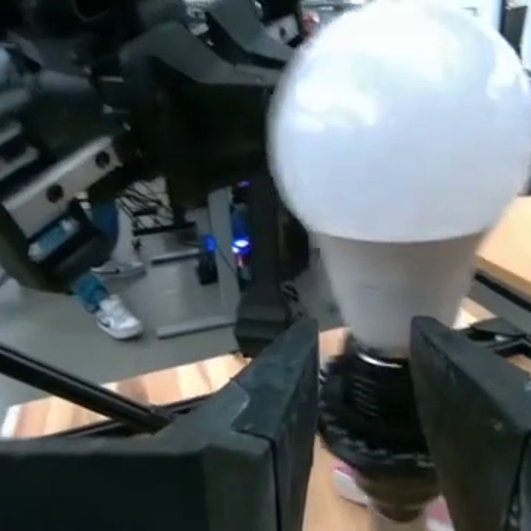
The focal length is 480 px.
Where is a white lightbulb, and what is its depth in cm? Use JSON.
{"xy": [403, 124], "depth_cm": 9.1}
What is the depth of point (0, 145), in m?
0.139
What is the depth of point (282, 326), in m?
0.545
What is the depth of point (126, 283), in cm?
262.6
